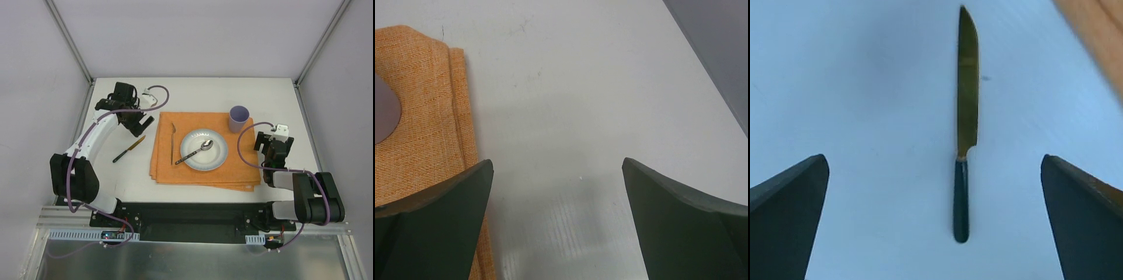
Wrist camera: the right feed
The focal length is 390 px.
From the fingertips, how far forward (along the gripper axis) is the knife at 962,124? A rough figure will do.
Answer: 0.10 m
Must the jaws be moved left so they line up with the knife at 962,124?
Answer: No
